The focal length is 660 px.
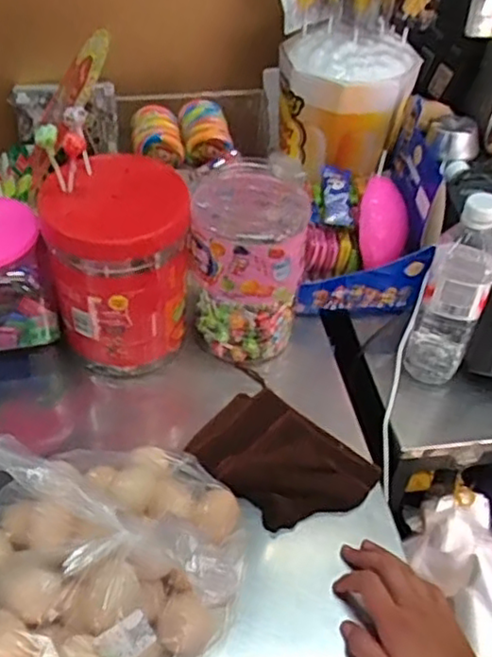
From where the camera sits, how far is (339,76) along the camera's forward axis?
80.0cm

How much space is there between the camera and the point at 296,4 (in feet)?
2.66

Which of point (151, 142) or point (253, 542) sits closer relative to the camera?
point (253, 542)

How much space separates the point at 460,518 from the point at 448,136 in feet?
1.52

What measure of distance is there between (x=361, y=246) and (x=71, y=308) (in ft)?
1.14

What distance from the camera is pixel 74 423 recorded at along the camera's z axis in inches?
32.11

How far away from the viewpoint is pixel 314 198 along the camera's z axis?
34.58 inches

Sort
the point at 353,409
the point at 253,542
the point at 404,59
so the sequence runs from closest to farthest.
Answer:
1. the point at 253,542
2. the point at 353,409
3. the point at 404,59

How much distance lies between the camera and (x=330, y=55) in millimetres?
800

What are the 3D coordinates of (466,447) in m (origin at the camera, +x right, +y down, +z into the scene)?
(0.237, 0.128, 0.725)

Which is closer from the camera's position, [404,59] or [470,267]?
[470,267]

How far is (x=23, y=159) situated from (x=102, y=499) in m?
0.50

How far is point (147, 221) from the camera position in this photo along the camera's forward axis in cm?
66.6

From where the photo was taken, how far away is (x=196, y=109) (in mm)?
874

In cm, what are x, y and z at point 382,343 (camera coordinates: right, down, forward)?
(16.6, 1.8, 81.8)

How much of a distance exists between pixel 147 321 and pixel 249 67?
46.6 cm

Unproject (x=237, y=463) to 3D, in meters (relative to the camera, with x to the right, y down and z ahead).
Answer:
(-0.009, 0.134, 0.661)

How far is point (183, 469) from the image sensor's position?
0.63 m

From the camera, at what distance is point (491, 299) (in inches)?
27.75

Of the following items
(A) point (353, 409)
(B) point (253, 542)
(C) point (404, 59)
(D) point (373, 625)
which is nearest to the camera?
(D) point (373, 625)

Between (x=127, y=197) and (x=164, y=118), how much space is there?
23.3 cm

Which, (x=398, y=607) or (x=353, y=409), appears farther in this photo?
(x=353, y=409)

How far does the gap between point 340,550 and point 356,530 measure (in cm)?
2.6
